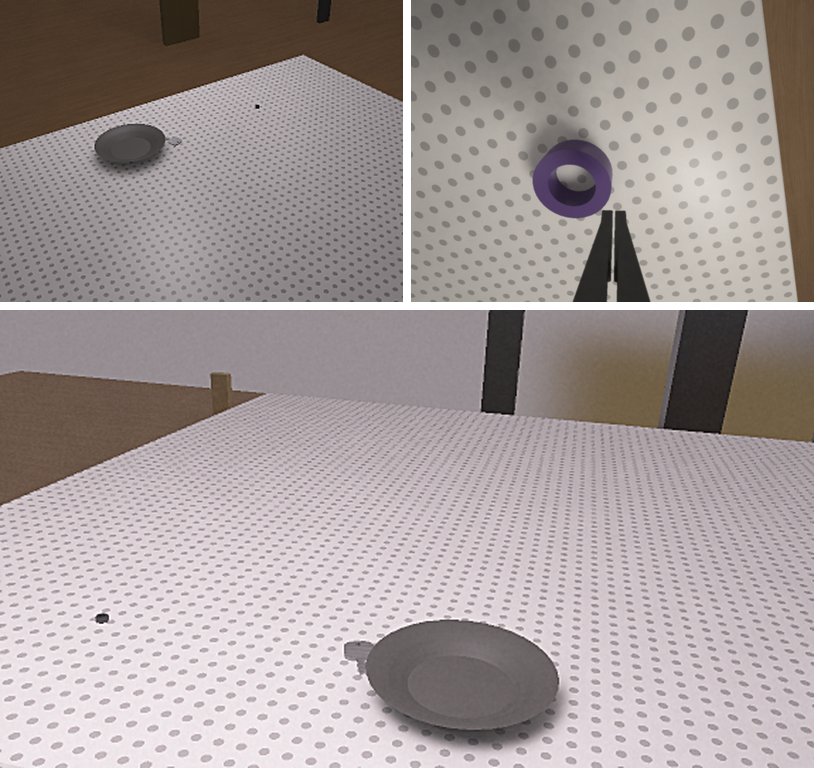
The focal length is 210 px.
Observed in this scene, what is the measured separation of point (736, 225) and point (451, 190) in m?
0.230

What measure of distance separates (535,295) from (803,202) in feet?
4.322

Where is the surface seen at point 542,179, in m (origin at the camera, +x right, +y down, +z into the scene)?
(-0.046, 0.019, 0.140)

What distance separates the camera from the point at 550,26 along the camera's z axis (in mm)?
123

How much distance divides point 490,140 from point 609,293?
0.180 metres

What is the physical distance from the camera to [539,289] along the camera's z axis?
8.26 inches

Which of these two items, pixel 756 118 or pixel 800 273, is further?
pixel 800 273

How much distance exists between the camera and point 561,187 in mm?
159

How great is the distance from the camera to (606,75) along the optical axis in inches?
5.19

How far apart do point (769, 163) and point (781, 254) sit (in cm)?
9.2

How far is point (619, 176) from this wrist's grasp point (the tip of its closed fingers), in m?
0.050

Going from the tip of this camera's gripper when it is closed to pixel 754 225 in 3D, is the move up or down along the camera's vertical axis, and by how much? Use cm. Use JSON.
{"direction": "down", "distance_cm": 2.4}

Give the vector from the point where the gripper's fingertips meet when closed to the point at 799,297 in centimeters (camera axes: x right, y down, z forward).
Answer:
(114.1, 85.9, 118.6)

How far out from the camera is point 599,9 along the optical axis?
0.119m

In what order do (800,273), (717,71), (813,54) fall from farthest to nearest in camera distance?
1. (800,273)
2. (813,54)
3. (717,71)

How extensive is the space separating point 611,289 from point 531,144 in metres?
0.158

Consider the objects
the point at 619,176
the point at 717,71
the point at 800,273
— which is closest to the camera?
the point at 717,71

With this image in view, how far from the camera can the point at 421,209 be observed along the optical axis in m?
0.179

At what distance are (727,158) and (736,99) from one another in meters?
0.040

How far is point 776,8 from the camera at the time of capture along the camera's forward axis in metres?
0.753

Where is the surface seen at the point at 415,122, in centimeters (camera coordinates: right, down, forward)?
(-13.9, -2.0, 14.9)

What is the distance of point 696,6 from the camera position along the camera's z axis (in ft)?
0.381

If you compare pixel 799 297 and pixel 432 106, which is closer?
pixel 432 106

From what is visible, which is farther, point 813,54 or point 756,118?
point 813,54

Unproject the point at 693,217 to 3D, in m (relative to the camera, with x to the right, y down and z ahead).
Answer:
(0.064, 0.052, 0.169)

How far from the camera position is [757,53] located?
0.124 m

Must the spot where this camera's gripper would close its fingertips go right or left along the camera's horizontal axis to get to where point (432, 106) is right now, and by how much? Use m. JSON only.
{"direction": "left", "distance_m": 0.123}
